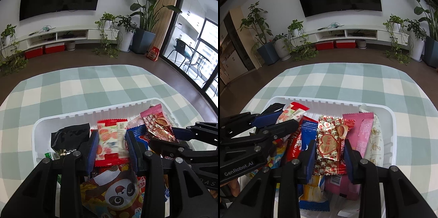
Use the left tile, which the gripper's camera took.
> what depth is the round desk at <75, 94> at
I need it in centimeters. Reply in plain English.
Along the camera's viewing axis, the round desk at <75, 94> is 22.4 cm out.
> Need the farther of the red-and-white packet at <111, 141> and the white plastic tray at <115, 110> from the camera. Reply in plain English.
For the red-and-white packet at <111, 141> versus the white plastic tray at <115, 110>, the deeper object is the white plastic tray.
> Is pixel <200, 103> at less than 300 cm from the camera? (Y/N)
Y.
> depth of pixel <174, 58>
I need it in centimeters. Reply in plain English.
The camera is separated from pixel <174, 58> by 211.6 cm.
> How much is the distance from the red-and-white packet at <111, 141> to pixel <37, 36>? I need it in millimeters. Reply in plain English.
The distance separating the red-and-white packet at <111, 141> and pixel <37, 36> is roughly 1927 mm.
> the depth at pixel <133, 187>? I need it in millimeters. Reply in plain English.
Seen from the camera, pixel <133, 187> lies at a depth of 82 mm.
